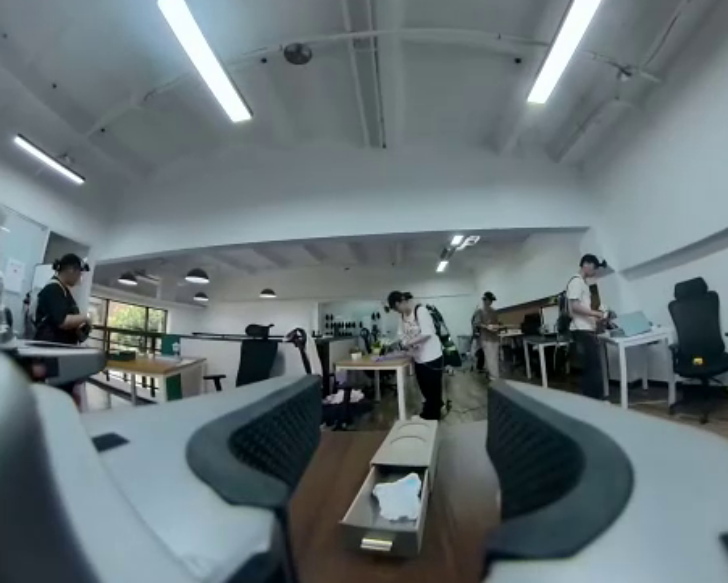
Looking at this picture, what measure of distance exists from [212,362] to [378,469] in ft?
9.355

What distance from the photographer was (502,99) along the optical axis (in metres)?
1.938

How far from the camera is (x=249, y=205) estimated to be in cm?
299.8

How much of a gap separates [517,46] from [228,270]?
713.0 centimetres

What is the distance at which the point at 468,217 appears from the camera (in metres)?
2.546

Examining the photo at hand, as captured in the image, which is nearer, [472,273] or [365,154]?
[365,154]

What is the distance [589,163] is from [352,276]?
5.175 meters

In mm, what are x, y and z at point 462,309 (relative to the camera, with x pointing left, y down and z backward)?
(-2282, 453, -5385)

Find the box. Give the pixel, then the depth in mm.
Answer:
(394, 486), 384 mm

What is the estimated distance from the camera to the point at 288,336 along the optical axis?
7.053ft

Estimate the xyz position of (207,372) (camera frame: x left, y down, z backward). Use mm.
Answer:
(1827, 956, -2638)

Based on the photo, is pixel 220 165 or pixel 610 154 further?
pixel 220 165

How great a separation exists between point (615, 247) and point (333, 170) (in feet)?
12.335

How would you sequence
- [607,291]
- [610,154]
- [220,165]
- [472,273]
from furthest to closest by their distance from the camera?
[472,273]
[220,165]
[607,291]
[610,154]

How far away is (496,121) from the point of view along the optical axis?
7.491ft

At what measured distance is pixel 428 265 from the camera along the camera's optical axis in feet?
18.625

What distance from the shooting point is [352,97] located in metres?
2.231

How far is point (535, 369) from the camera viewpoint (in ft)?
12.845
